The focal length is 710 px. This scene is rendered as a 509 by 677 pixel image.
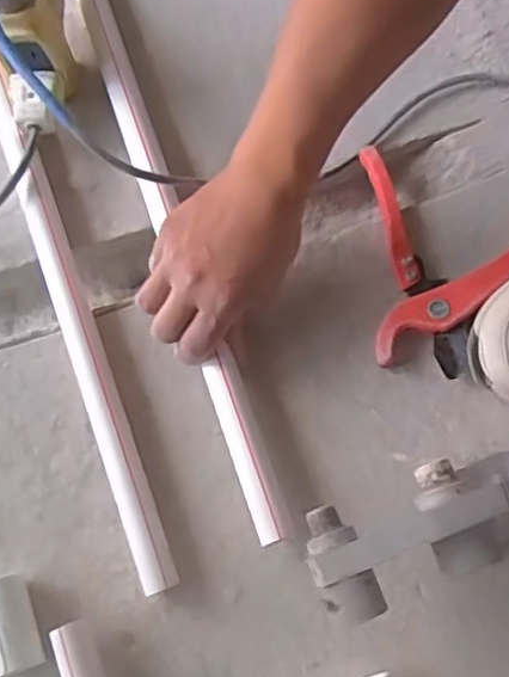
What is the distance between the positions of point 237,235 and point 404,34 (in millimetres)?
158

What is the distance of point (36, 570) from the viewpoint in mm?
509

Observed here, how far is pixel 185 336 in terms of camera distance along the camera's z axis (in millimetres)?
506

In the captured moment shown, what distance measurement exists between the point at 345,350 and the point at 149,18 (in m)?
0.340

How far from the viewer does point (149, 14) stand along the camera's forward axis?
0.649m

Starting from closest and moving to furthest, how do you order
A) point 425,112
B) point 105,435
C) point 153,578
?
point 153,578 < point 105,435 < point 425,112

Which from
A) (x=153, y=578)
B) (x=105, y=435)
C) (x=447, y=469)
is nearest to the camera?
(x=447, y=469)

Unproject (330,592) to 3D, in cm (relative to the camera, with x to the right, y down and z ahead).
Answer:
(4.5, 15.1, 40.8)

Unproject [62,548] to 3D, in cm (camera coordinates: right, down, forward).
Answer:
(-13.8, 15.3, 51.5)

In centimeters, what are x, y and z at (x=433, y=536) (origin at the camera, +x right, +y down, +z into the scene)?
(10.4, 11.6, 40.0)

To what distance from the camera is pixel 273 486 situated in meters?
0.500

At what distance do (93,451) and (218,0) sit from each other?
0.415 metres

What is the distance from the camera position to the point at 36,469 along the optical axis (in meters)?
0.537

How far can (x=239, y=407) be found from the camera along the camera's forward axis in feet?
1.693

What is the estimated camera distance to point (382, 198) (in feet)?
1.892

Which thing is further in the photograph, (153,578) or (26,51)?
(26,51)

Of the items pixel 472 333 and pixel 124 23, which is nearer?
pixel 472 333

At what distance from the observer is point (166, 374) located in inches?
22.13

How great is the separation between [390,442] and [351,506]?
2.29 inches

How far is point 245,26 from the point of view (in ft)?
2.110

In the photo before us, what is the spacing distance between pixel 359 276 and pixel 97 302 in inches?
8.66

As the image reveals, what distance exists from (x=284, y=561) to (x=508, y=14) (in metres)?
0.512

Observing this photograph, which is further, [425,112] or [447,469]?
[425,112]
